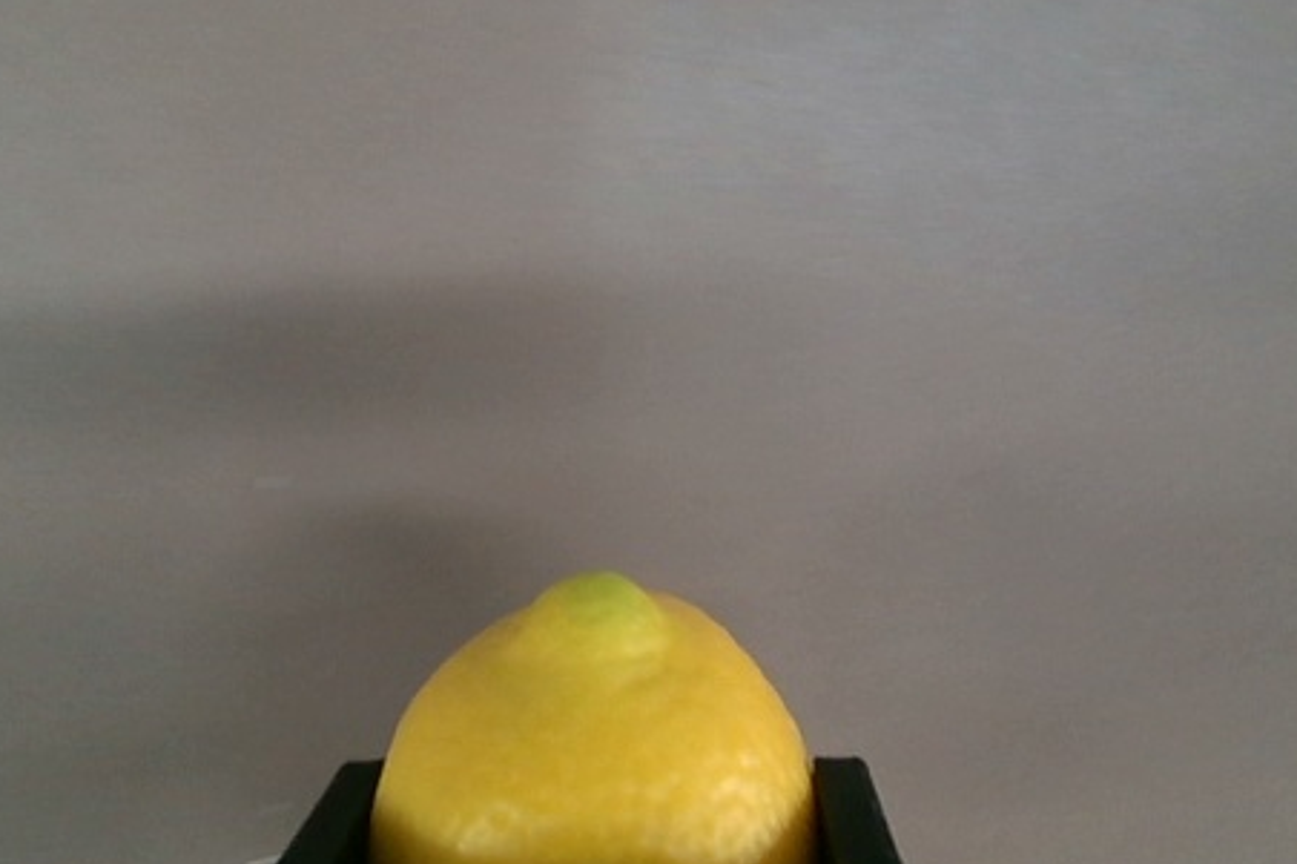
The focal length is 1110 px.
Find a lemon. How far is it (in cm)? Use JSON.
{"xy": [595, 822], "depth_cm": 12.5}
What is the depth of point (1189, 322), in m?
0.257
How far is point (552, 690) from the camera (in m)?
0.136
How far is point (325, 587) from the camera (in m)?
0.261
